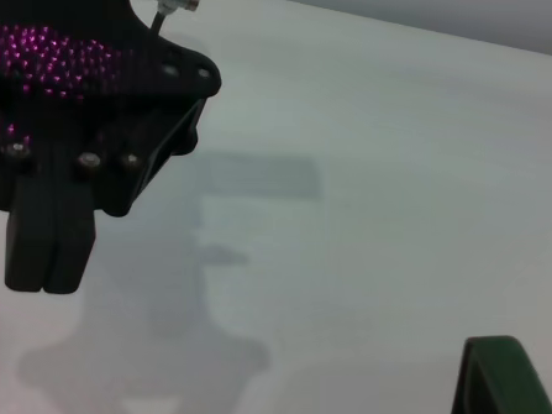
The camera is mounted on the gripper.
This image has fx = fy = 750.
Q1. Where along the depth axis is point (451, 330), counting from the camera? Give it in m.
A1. 0.388

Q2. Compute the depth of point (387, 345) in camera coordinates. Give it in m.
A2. 0.368

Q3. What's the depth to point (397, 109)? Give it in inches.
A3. 22.7

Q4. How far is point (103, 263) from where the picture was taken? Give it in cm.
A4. 36.5

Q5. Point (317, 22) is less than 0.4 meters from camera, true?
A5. No

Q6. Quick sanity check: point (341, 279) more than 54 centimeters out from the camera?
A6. No

